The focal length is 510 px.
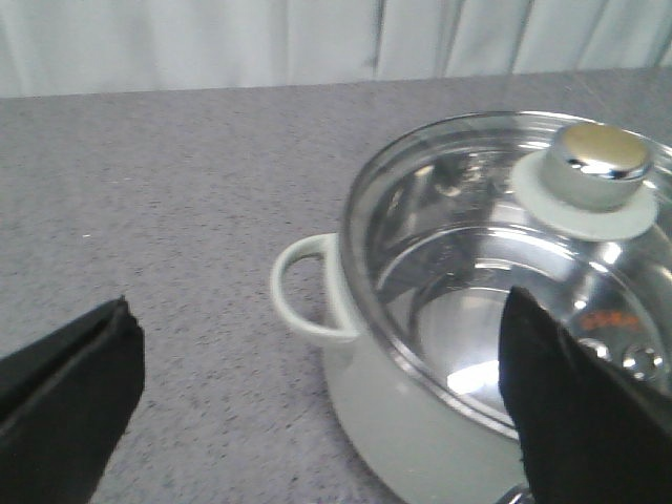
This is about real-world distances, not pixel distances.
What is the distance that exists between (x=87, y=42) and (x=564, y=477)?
2.232ft

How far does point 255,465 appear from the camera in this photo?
0.325 meters

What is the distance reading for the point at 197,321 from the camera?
0.405 metres

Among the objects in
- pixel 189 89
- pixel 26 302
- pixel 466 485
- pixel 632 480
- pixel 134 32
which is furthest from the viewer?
pixel 189 89

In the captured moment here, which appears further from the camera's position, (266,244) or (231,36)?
(231,36)

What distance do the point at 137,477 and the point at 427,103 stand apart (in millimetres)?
531

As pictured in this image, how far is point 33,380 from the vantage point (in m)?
0.069

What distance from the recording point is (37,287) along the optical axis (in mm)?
428

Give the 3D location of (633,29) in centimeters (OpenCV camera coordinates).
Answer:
(39.5, -26.5, 69.1)

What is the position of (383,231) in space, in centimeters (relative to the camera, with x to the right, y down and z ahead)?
(3.0, 0.2, 32.7)

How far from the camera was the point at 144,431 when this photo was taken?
340mm

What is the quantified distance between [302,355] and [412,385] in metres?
0.167

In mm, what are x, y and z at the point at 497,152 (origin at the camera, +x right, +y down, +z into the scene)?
(115, -54, 370)

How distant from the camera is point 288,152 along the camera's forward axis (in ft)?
1.892

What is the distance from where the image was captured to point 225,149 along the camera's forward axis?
579mm

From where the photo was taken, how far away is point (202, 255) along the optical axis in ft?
1.502

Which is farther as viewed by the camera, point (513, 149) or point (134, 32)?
point (134, 32)

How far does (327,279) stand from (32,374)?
21.9 centimetres

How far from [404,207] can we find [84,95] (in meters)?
0.507

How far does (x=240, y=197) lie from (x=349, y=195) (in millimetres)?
240

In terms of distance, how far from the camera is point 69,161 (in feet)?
1.827

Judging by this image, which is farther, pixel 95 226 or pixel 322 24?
pixel 322 24

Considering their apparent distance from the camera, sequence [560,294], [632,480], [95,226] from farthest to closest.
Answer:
[95,226]
[560,294]
[632,480]
